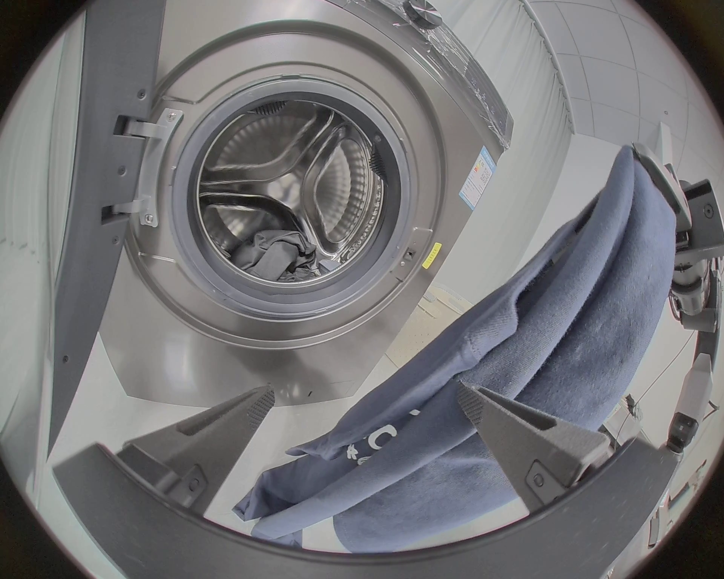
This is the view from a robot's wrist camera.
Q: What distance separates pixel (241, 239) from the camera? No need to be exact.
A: 0.46m
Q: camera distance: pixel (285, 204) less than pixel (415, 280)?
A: no
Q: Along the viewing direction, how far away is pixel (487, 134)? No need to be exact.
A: 0.26m
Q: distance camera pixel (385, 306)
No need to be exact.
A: 0.38m
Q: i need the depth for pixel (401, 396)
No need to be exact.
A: 0.11m
